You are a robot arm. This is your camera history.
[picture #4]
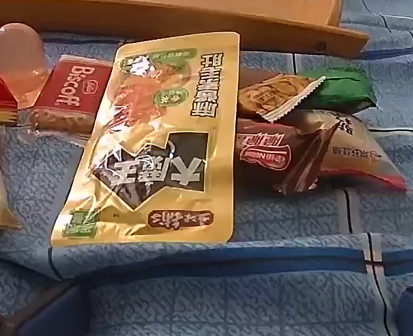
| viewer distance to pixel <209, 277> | 149 millimetres |
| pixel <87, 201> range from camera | 175 millimetres |
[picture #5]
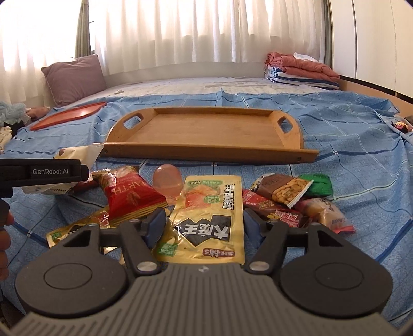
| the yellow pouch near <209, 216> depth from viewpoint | 136 millimetres |
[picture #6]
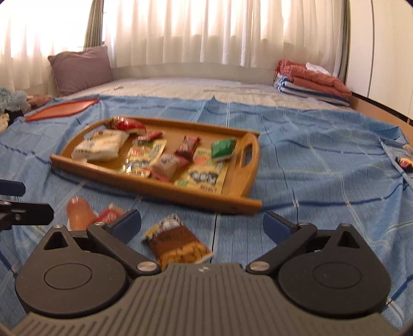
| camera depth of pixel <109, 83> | 1425 millimetres |
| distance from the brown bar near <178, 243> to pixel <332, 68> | 1887 millimetres |
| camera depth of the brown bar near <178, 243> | 181 millimetres |
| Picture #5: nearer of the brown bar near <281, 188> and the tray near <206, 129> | the brown bar |
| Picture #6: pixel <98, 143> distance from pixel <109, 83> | 1437 millimetres |
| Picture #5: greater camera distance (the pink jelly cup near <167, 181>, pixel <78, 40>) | pixel <78, 40> |
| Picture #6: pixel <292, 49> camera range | 1328 millimetres |
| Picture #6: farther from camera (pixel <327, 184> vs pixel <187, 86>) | pixel <187, 86> |
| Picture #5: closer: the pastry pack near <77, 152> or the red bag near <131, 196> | the red bag |
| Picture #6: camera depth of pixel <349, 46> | 1019 millimetres |
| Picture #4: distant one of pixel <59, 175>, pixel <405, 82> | pixel <405, 82> |
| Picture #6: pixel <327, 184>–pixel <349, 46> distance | 1617 millimetres |
